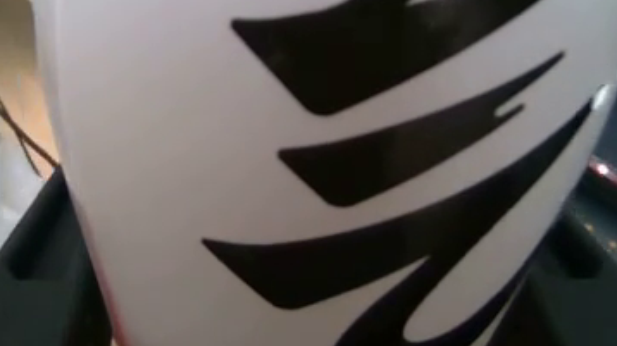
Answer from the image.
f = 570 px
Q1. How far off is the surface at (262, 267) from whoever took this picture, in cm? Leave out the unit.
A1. 6.4

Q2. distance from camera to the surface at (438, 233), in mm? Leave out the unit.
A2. 65

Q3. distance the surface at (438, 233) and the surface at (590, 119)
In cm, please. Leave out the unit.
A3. 2.1

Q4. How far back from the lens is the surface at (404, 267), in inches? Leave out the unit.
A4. 2.6

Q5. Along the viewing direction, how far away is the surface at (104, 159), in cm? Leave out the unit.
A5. 5.9

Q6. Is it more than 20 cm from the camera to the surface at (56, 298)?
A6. No.

